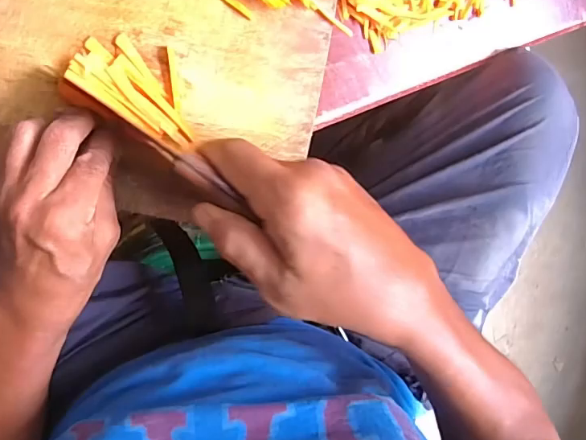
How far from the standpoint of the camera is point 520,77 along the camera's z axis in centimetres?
41.7

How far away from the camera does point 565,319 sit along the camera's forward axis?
1.23 metres

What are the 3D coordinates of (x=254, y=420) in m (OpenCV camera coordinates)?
(-0.017, 0.113, 0.265)

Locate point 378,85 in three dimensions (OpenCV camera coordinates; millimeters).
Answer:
(79, -113, 413)

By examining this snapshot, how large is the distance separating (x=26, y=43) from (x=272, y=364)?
27.8 centimetres

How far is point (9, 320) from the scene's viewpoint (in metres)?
0.27

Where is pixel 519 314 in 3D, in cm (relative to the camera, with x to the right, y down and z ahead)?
(59.0, 22.6, 114.0)

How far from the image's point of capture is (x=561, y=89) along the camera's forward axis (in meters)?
0.42

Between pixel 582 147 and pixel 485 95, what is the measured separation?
2.957 feet

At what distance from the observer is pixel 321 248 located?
244 millimetres

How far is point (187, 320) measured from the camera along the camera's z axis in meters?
0.38

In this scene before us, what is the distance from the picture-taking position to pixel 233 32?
1.092 feet

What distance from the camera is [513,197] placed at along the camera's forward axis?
419mm

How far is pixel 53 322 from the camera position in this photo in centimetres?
28.2
